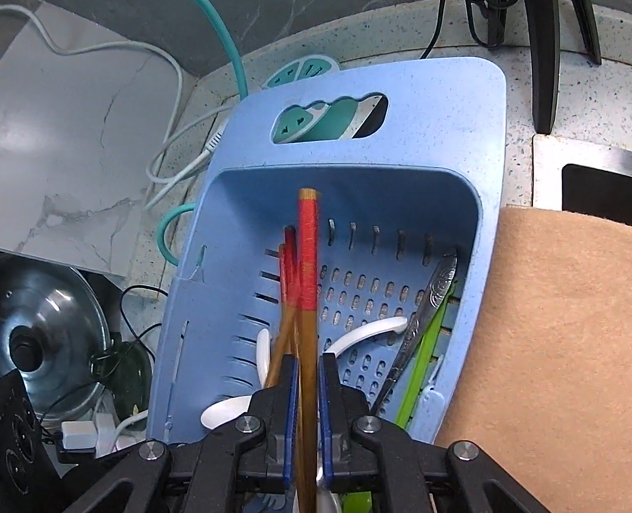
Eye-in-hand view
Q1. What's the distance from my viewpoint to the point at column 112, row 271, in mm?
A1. approx. 326 mm

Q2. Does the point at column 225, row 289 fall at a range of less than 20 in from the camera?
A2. yes

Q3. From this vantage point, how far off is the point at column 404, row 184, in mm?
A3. approx. 129 mm

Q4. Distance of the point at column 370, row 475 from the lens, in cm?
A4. approx. 6.4 cm

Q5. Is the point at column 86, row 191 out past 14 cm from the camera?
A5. yes

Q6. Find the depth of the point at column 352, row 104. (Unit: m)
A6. approx. 0.228 m

